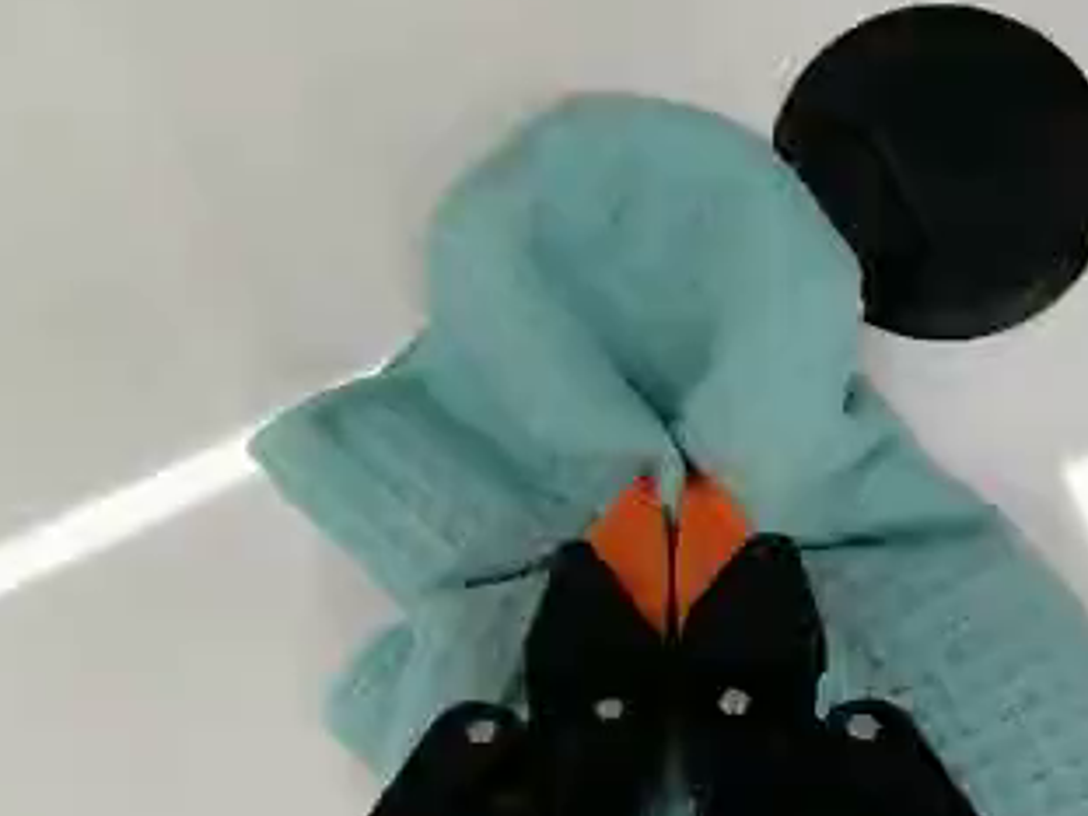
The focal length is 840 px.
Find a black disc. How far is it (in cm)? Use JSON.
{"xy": [939, 127], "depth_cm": 22.1}
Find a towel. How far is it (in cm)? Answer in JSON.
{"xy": [645, 292], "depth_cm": 20.9}
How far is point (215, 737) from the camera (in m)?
0.222
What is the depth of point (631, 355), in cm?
20.8
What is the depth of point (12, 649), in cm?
22.5
